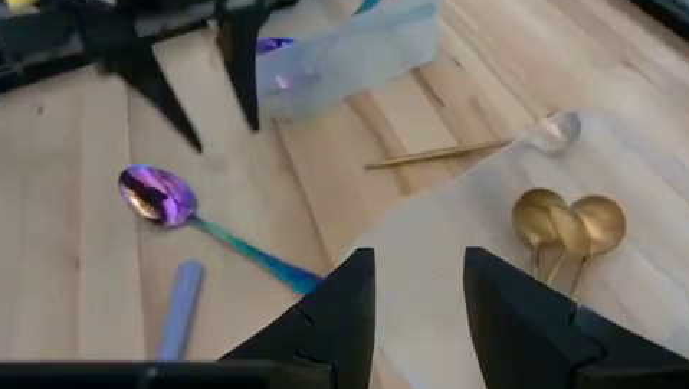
Between pixel (450, 208) and the gold spoons at (567, 225), the nearer to the camera turns out to be the gold spoons at (567, 225).
In camera coordinates, pixel (386, 346) has a depth of 30.0 centimetres.
The range from the camera to pixel (557, 198) is 31.3 centimetres.
Relative to the camera, pixel (219, 9) sits at a depth of 29.6 centimetres.
The distance between the camera and pixel (613, 218) comes out to 29.6 centimetres.
